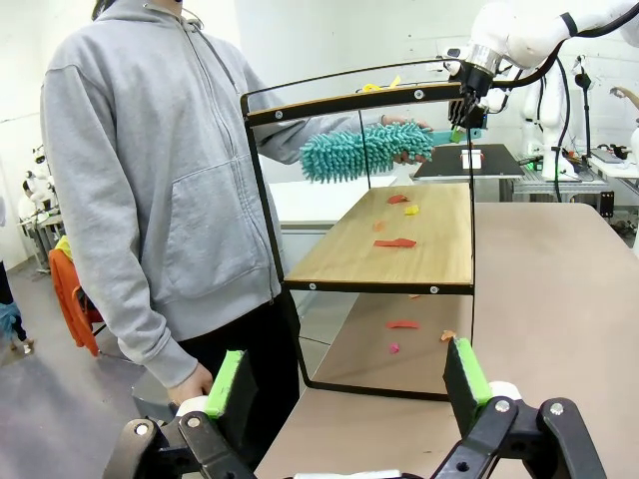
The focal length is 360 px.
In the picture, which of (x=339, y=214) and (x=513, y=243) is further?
(x=339, y=214)

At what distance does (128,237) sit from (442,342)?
0.462m

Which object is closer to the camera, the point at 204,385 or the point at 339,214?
the point at 204,385

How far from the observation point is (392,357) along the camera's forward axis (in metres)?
0.477

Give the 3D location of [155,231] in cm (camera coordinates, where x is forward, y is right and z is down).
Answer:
(49.2, -24.1, -2.1)

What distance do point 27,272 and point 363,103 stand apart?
17.734ft

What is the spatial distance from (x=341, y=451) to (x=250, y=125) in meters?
0.349

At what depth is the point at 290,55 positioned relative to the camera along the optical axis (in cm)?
233.5

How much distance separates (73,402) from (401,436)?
6.491 feet

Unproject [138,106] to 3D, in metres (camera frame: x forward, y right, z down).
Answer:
(0.441, -0.257, -0.196)

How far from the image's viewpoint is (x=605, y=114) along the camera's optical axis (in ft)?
8.534

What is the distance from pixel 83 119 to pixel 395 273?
43.6cm

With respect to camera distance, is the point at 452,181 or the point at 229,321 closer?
the point at 229,321

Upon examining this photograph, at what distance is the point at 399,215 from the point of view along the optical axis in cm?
52.8

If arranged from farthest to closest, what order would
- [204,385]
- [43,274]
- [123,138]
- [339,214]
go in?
[43,274], [339,214], [204,385], [123,138]

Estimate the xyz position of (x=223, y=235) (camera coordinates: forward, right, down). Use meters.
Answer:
(0.568, -0.156, -0.016)

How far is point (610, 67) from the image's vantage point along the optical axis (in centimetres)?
239.3

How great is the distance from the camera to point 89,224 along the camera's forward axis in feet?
1.331

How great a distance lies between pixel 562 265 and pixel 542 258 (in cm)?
4.8

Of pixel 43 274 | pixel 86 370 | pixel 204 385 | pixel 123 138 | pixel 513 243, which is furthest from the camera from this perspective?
pixel 43 274

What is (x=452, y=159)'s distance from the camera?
2.180 meters

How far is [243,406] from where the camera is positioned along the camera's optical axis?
0.125m

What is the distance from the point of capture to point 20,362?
74.00 inches
